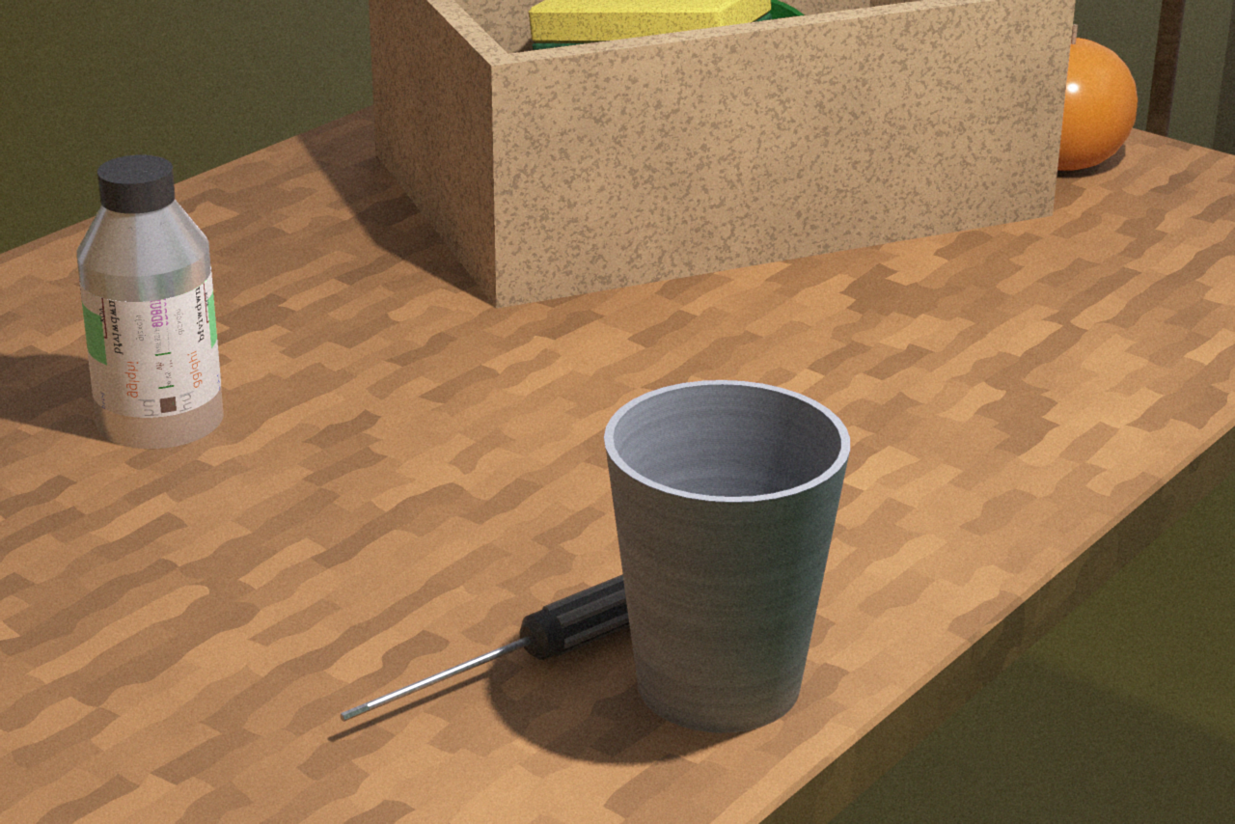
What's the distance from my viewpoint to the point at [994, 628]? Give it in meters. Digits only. 0.863
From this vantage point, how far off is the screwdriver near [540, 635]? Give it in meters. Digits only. 0.828
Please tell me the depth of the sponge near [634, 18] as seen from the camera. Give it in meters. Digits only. 1.143
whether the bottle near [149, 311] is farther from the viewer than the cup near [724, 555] yes
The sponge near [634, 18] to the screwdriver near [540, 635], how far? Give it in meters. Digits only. 0.419
